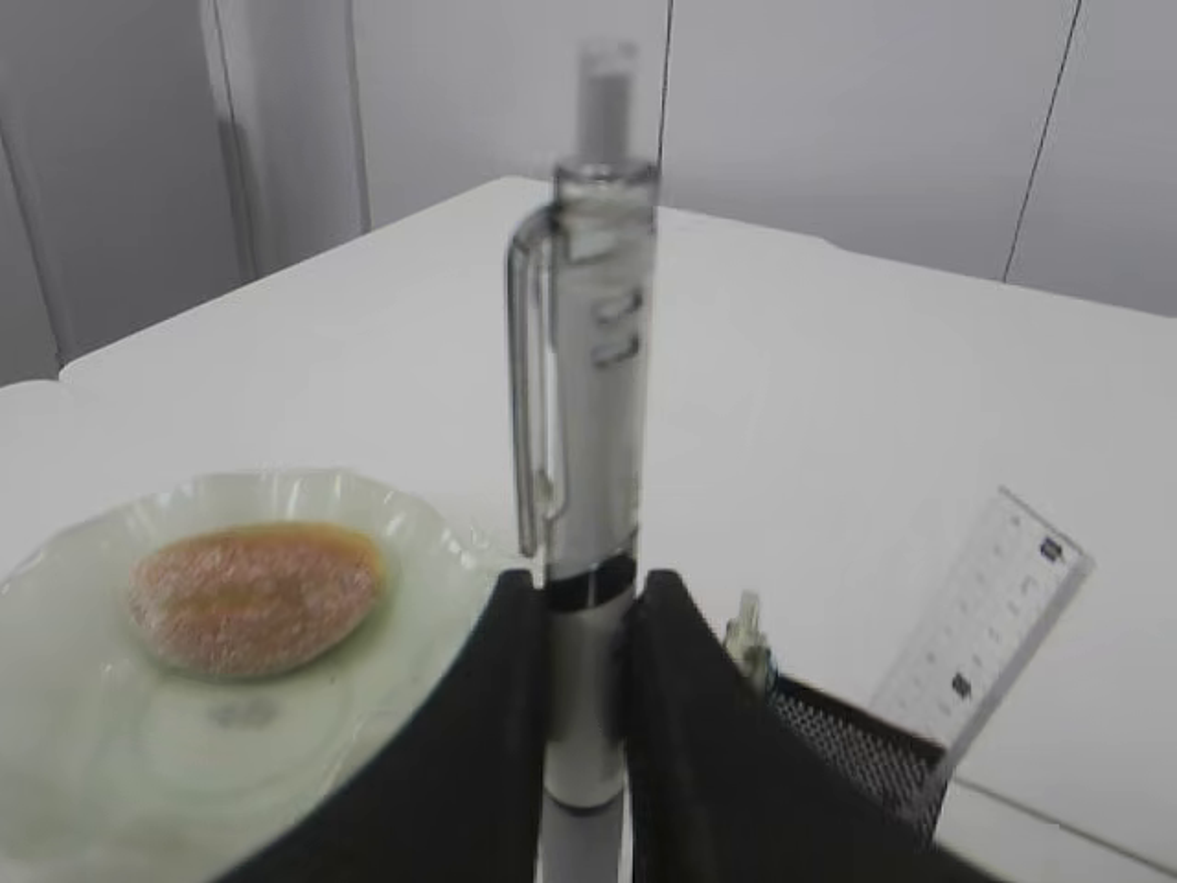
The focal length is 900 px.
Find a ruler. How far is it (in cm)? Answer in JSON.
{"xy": [986, 626], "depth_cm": 24.9}
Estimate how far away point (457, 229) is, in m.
1.004
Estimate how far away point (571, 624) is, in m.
0.110
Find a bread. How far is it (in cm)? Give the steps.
Position in the image: (256, 596)
Edge pixels: (250, 526), (268, 676)
Apparent size = sqrt((268 - 250)^2 + (676 - 526)^2) = 151 px
Real size ≈ 7.2 cm
Distance = focal length * real size / apparent size = 900 * 7.2 / 151 = 42.9 cm
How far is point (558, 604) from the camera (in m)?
0.110
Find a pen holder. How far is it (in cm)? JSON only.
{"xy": [863, 749], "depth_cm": 29.3}
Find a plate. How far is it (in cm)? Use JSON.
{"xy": [111, 663], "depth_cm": 42.6}
